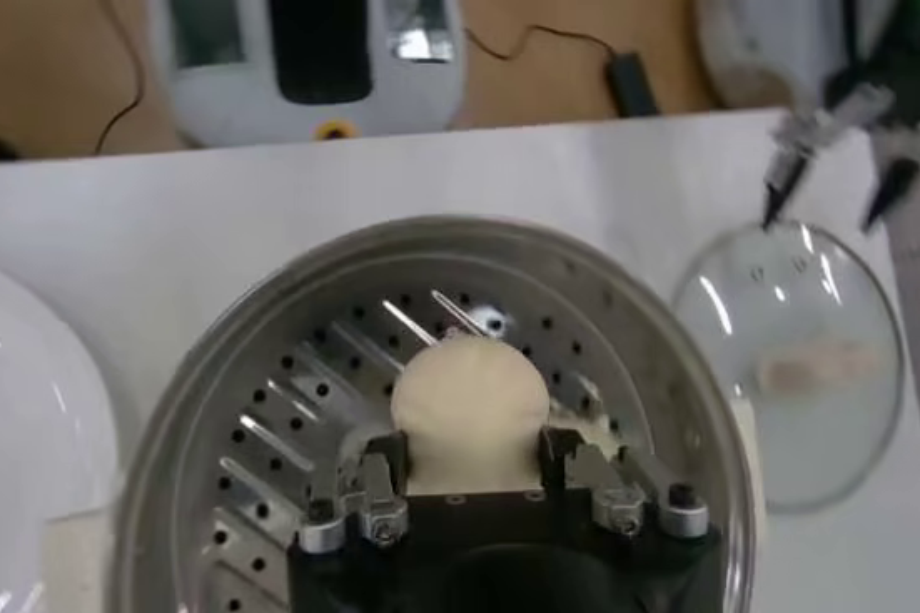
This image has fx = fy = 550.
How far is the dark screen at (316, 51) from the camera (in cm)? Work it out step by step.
Actual span ≈ 15.1 cm
Edges: (273, 54), (367, 48)
Span in the image = √((367 - 273)² + (54 - 48)²) = 94 px
Depth = focal length · actual span / span in the image = 550 · 15.1 / 94 = 88.4 cm
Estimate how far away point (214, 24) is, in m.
0.906
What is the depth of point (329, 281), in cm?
30.0
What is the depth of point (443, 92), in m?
1.031
